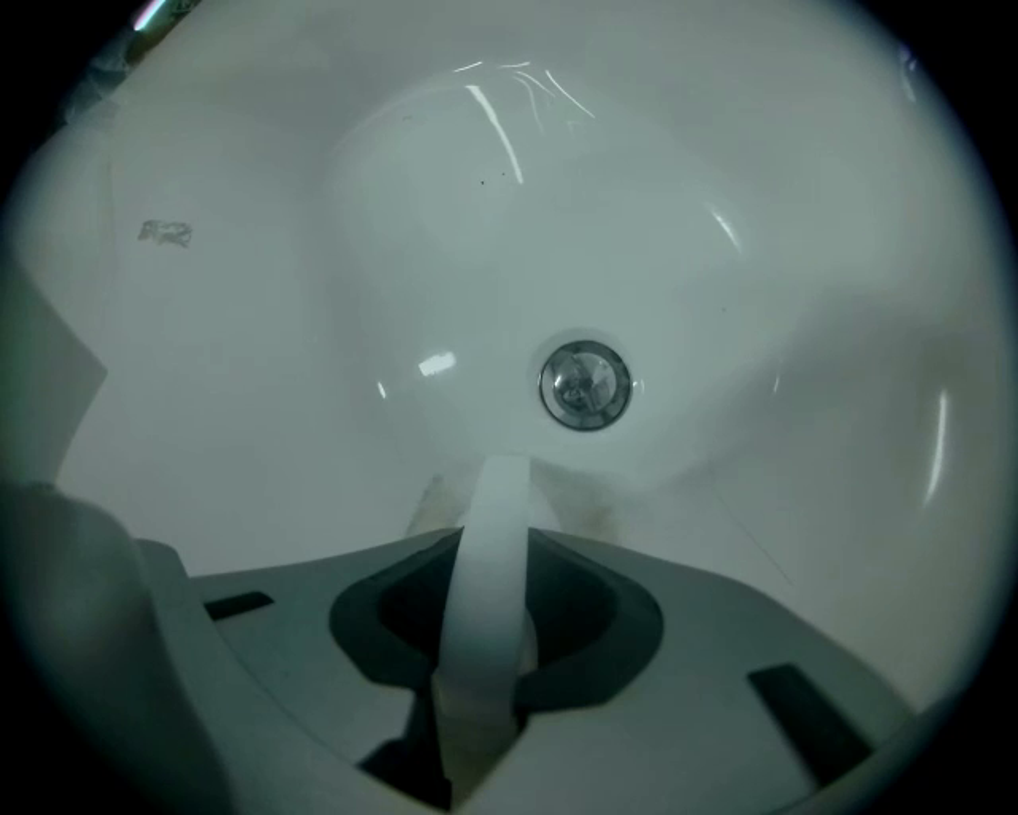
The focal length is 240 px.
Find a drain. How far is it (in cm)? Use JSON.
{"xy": [586, 386], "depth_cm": 17.4}
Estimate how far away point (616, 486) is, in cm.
16.8
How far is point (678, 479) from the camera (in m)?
0.158
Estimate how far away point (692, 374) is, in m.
0.156
